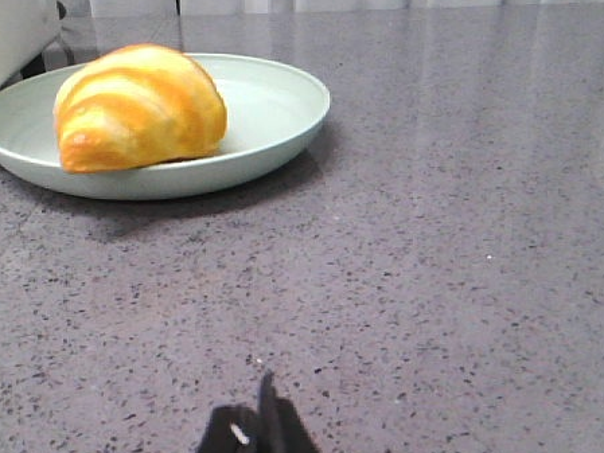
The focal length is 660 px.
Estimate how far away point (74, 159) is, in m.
0.27
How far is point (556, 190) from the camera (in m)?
0.32
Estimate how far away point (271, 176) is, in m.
0.35
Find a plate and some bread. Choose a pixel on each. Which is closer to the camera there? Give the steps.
Plate: pixel (277, 104), depth ≈ 41.2 cm
Bread: pixel (143, 106), depth ≈ 28.4 cm
Comparison: 28.4 < 41.2
Answer: bread
